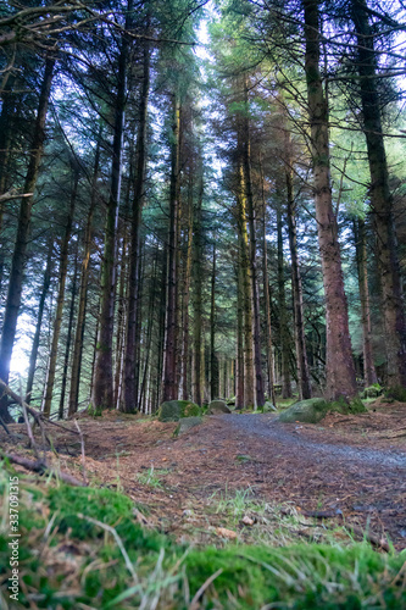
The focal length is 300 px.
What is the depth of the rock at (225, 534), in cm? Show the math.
Edges: (215, 530), (237, 537)
Real span: about 12.4 cm
Apparent span = sqrt((237 - 215)^2 + (537 - 530)^2) = 23 px
Depth = focal length * real span / apparent span = 300 * 12.4 / 23 = 161.7 cm
